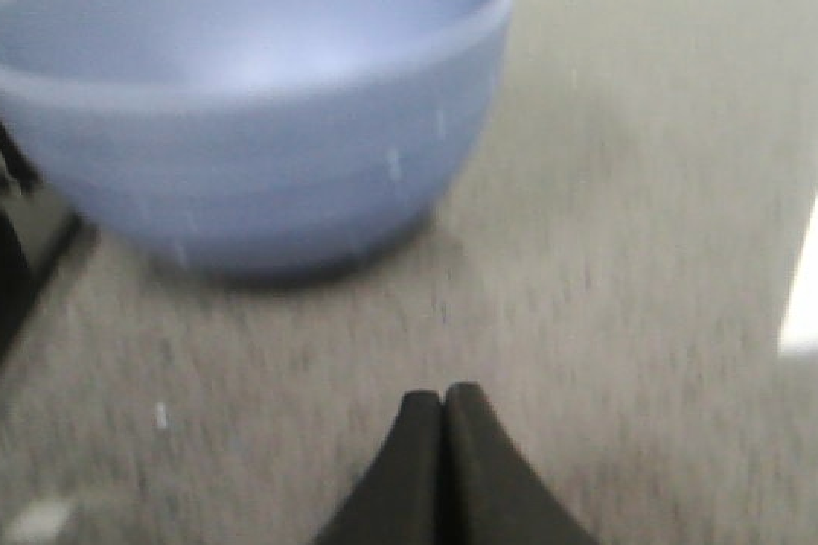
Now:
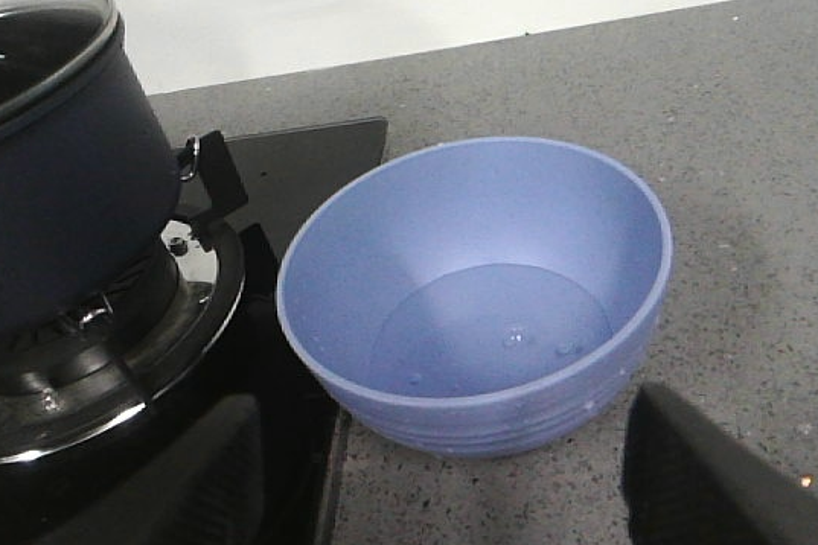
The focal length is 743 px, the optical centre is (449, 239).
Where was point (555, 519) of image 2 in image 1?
[345, 367]
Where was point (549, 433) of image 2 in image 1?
[335, 219]
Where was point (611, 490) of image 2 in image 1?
[424, 335]
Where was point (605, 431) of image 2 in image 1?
[424, 277]
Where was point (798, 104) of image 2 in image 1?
[662, 18]
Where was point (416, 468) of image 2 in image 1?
[163, 319]
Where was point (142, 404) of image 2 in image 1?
out of view
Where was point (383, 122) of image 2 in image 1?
hidden
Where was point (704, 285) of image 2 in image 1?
[556, 148]
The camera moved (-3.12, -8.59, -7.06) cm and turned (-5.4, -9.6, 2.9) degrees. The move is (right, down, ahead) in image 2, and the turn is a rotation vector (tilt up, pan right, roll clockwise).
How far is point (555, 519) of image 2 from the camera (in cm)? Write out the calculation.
Same point in image 1: (345, 367)
Lens distortion: small
Without the rotation = (345, 367) rotated by (5.4, 9.6, -2.9) degrees = (475, 297)
Shift in y = 297 - 519 = -222 px
Pixels from centre = 297 - 239 = 58 px
Depth = (focal length * move down - pixels from centre * move ahead) / shift = (743 * (-8.59) - 58 * (-7.06)) / (-222) = (-6382.37 - (-409.48)) / (-222) = -5972.89 / (-222) = 26.9 cm
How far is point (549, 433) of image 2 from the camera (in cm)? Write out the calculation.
Same point in image 1: (335, 219)
Lens distortion: small
Without the rotation = (335, 219) rotated by (5.4, 9.6, -2.9) degrees = (457, 152)
Shift in y = 152 - 433 = -281 px
Pixels from centre = 152 - 239 = -87 px
Depth = (focal length * move down - pixels from centre * move ahead) / shift = (743 * (-8.59) - (-87) * (-7.06)) / (-281) = (-6382.37 - 614.22) / (-281) = -6996.59 / (-281) = 24.9 cm
